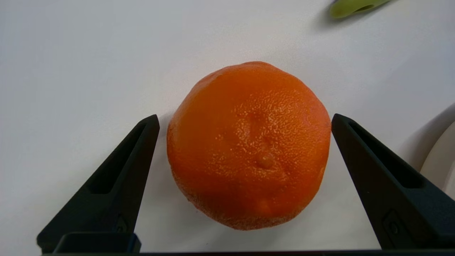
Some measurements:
[request] For this image, determine the depth of the orange. Report lengths in millimeters. Number only.
[reply] 77
[request] How broad is the orange? Report lengths in millimeters. Number only.
[reply] 63
